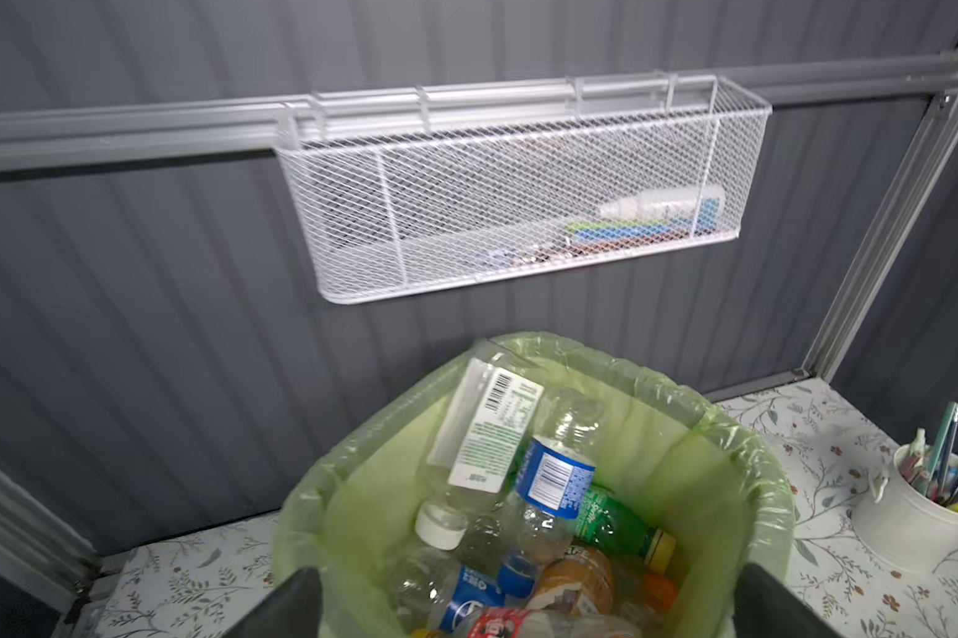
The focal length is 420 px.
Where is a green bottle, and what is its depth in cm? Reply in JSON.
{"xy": [609, 526], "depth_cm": 35.9}
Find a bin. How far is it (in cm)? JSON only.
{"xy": [687, 466], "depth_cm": 32.0}
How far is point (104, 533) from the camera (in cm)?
54.4
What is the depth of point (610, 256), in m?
0.379
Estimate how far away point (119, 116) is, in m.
0.311
